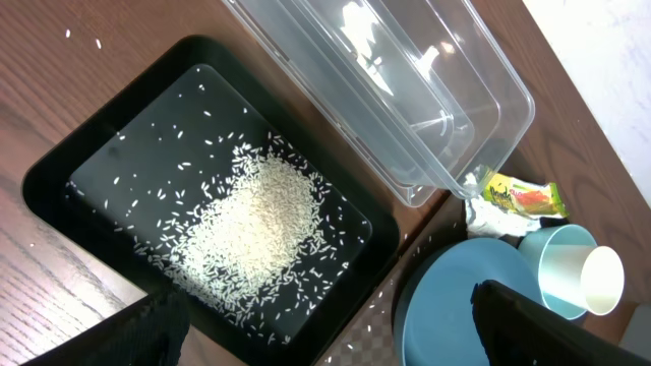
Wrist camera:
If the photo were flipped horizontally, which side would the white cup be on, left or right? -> left
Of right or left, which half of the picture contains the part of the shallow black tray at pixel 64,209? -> left
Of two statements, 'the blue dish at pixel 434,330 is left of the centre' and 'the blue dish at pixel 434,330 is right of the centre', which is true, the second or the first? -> the second
